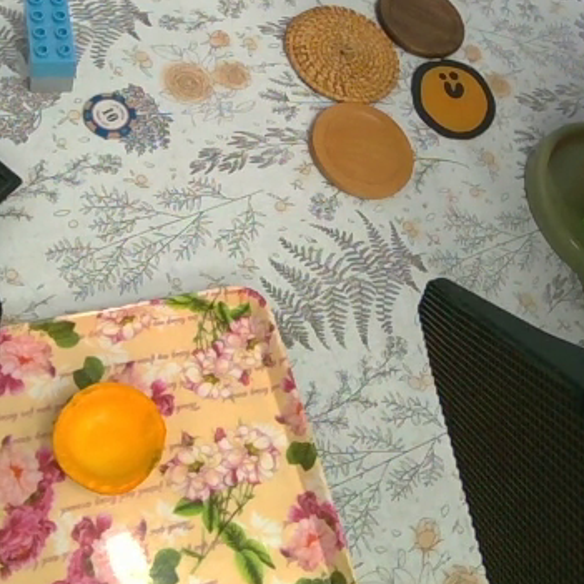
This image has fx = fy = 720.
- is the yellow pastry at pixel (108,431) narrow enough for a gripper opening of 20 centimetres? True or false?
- True.
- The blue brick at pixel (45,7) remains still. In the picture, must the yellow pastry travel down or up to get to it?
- Up.
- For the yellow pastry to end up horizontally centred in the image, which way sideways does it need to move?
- Right.
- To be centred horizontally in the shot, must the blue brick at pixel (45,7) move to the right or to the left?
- Right.
